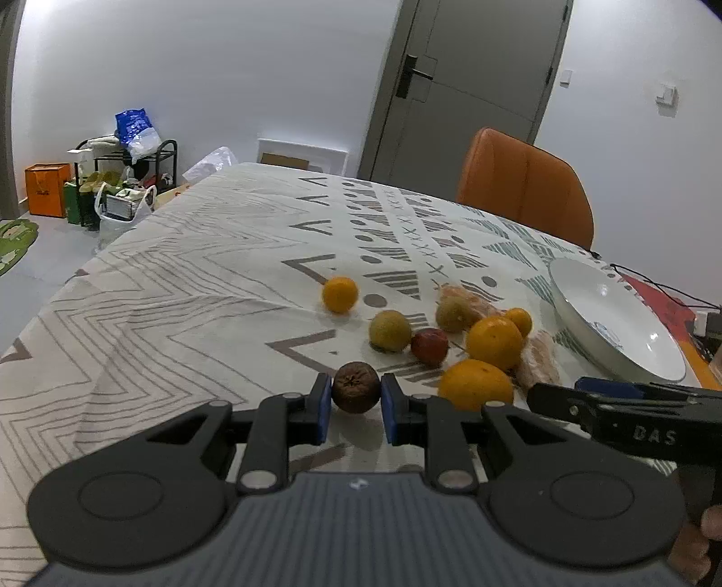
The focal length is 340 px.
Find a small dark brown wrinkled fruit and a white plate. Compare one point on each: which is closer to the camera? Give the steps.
Small dark brown wrinkled fruit: at (357, 386), depth ≈ 13.5 cm
White plate: at (622, 335), depth ≈ 31.0 cm
Comparison: 13.5 < 31.0
Closer: small dark brown wrinkled fruit
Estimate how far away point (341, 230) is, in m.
0.336
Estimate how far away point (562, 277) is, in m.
0.328
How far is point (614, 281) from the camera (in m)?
0.348
